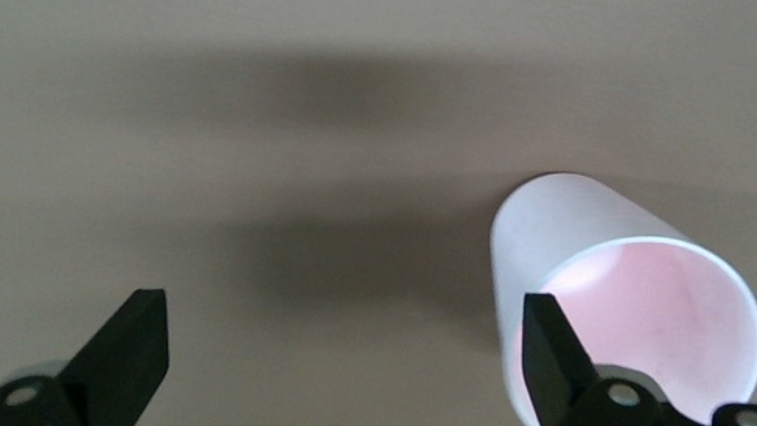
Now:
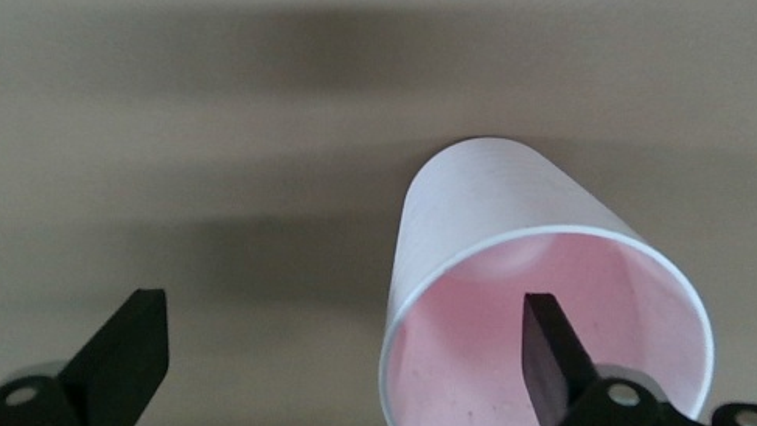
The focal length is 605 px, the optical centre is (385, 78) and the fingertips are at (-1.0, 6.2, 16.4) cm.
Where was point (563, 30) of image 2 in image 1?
[630, 85]
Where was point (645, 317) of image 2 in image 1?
[702, 323]
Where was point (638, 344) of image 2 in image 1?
[694, 348]
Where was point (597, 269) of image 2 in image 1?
[660, 278]
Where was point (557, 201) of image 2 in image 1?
[625, 221]
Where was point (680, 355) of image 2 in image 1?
[731, 358]
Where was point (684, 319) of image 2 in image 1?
[737, 324]
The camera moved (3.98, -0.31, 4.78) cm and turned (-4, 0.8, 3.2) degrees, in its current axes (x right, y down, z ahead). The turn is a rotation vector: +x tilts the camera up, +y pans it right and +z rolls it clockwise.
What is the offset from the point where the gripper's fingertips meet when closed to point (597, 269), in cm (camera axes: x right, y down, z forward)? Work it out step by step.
In image 1: (660, 278)
Lens distortion: small
With the camera's turn undone = (660, 278) rotated by (4, -0.8, -3.2) degrees = (654, 216)
Disparity in x = 654 − 597 = 57 px
Pixels from centre = 654 − 385 = 269 px
Depth = (focal length × move right − pixels from centre × move ahead) ÷ disparity = (605 × 3.98 − 269 × 4.78) ÷ 57 = (2407.9 − 1285.82) ÷ 57 = 1122.08 ÷ 57 = 19.7 cm
Right of the camera = (x − centre x) × depth ÷ focal length = (597 − 385) × 19.7 ÷ 605 = 6.9 cm
Down from the camera = (y − centre y) × depth ÷ focal length = (269 − 78) × 19.7 ÷ 605 = 6.2 cm
Offset = (right, down, depth) − fingertips = (6.9, 6.2, 19.7) − (-1.0, 6.2, 16.4) = (7.9, 0.0, 3.3) cm
Between the fingers? no
